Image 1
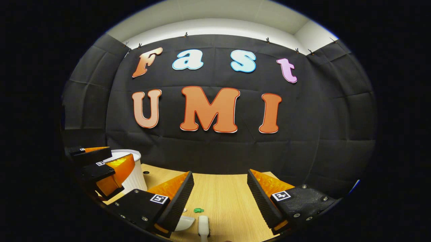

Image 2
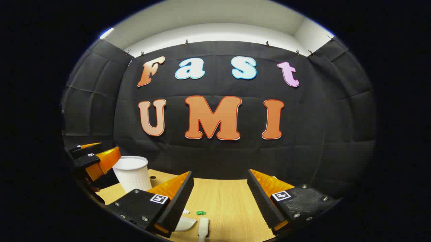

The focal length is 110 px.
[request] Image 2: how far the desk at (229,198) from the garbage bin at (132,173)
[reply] 20.9 in or so.
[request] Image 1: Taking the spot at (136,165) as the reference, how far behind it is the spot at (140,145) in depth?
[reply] Approximately 13.2 in.
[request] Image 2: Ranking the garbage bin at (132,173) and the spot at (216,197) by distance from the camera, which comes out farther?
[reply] the spot at (216,197)
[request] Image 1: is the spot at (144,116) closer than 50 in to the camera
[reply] Yes.
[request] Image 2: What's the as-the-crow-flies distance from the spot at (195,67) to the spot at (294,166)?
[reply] approx 47.2 in
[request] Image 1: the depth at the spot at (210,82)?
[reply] It's 25.6 in away.
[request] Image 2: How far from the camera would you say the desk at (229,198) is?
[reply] Roughly 18.3 in.
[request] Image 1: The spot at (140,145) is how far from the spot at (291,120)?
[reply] I get 47.3 in.
